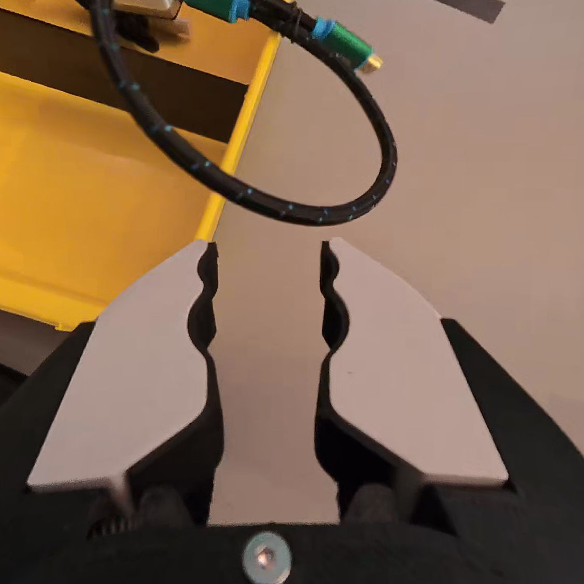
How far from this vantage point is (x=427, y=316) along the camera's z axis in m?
0.097

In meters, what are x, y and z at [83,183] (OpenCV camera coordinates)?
(-0.144, -0.077, 0.278)

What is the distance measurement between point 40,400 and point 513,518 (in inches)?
3.08

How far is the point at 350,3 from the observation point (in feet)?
1.049

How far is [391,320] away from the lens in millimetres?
96

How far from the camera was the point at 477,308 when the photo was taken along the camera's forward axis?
298 millimetres

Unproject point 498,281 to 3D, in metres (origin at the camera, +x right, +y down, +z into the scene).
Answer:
(0.146, -0.010, 0.302)

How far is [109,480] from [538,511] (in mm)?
62

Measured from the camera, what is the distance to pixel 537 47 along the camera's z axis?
1.086 ft

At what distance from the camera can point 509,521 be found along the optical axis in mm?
61

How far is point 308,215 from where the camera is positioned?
13.8cm

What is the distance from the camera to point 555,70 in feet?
1.083

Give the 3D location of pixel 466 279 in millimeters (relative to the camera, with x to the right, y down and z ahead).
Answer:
(123, -11, 300)

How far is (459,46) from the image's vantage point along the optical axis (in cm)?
32.4
